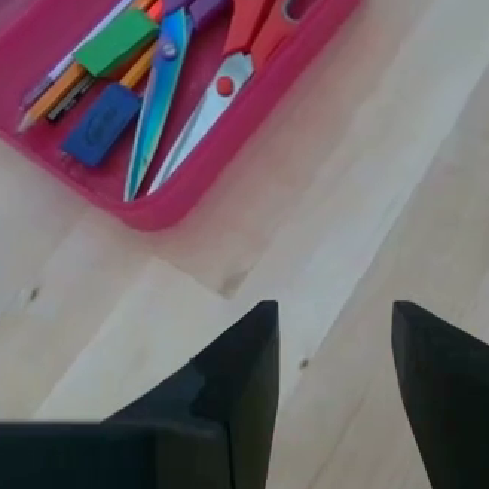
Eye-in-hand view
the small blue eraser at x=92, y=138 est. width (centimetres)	2.4
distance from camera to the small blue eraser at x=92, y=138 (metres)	0.254
